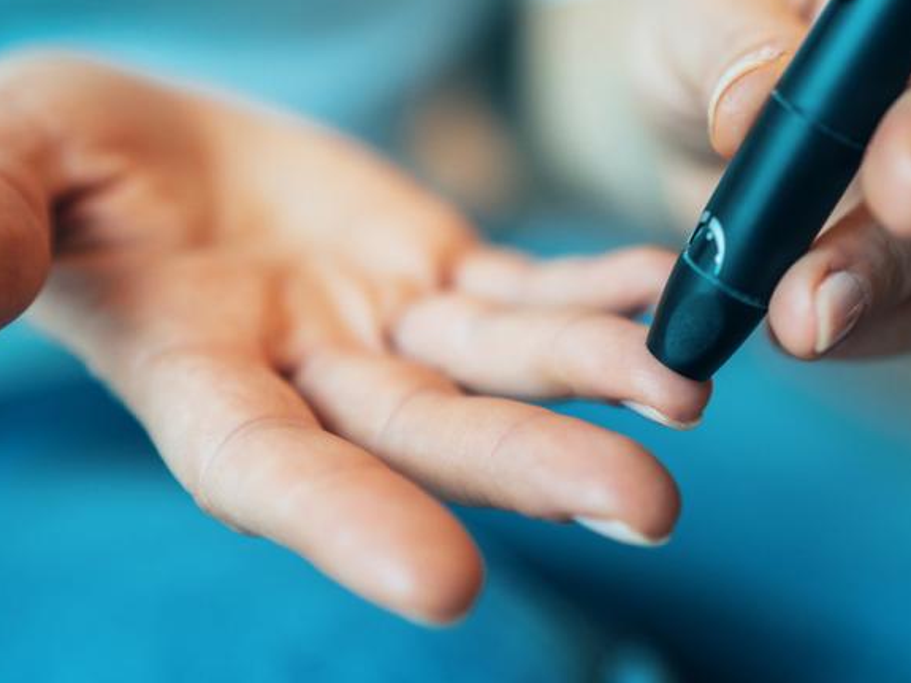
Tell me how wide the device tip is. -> Around 1.4 cm.
